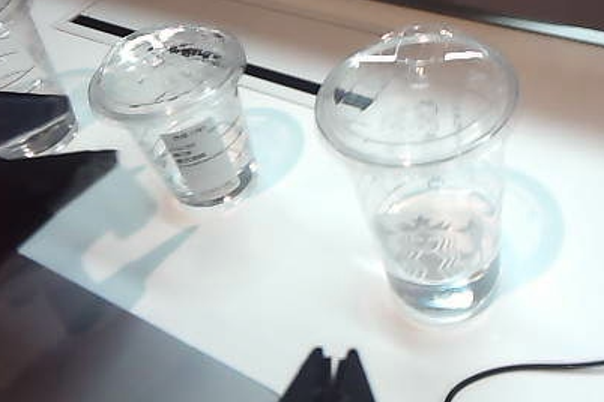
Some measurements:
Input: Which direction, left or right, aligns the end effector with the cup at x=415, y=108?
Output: Easy: right.
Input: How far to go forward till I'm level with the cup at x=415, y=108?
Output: The cup at x=415, y=108 is 0.200 metres ahead.
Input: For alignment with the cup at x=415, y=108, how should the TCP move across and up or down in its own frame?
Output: Shift 0.011 metres to the right and 0.077 metres down.
